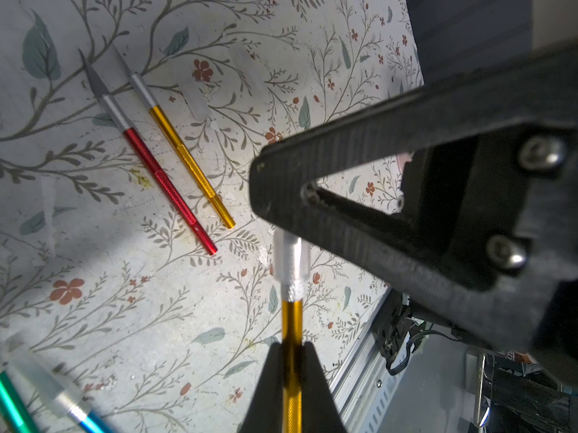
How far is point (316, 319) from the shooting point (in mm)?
260

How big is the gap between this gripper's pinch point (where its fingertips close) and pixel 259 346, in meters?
0.135

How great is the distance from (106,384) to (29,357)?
41 millimetres

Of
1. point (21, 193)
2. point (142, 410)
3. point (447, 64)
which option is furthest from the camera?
point (447, 64)

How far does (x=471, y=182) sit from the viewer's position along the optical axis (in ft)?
0.200

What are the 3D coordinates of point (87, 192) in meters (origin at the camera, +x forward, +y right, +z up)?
(0.142, -0.118, 0.013)

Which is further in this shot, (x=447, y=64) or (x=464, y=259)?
(x=447, y=64)

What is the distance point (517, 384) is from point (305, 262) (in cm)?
77.6

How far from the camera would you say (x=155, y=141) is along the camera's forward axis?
0.540 ft

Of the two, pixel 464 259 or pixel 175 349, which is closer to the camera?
pixel 464 259

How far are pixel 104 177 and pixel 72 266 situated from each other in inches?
1.99

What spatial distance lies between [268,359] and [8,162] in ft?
0.517

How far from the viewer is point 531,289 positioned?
54mm

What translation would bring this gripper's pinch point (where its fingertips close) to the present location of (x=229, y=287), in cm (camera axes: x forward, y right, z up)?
(10.2, -4.9, -0.4)

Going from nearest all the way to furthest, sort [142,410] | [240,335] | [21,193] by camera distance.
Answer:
[21,193] < [142,410] < [240,335]

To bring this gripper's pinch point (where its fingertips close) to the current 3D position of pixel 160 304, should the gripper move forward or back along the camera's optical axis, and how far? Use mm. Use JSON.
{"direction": "forward", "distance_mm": 70}

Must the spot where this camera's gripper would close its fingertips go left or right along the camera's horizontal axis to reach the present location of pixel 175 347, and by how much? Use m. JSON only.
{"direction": "left", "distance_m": 0.080}

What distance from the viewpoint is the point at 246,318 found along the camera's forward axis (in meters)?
0.207

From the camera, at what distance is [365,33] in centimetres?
32.5

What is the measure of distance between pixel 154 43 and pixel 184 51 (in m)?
0.019

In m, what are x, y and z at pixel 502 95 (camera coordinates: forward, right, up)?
(0.045, 0.040, 0.021)

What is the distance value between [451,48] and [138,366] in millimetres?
612

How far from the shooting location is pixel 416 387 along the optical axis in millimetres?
408

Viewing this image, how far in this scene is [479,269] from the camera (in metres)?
0.061

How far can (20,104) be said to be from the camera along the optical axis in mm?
125

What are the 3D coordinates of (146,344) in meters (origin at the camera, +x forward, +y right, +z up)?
(0.159, -0.094, -0.079)

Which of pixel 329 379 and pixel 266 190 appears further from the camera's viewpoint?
pixel 329 379
